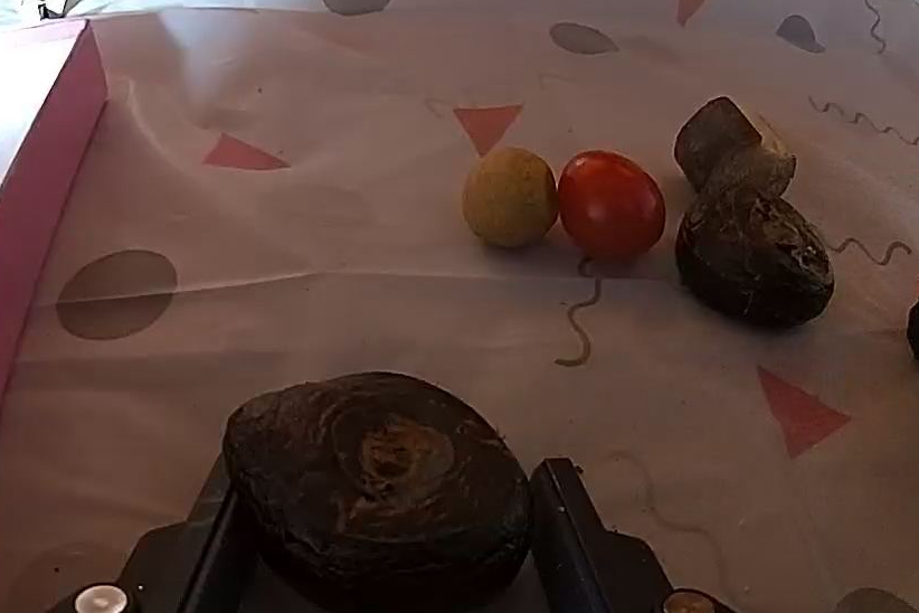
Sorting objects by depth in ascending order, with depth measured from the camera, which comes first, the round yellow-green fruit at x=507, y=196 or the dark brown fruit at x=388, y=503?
The dark brown fruit
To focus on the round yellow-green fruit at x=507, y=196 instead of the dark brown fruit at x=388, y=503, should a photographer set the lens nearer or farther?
Farther
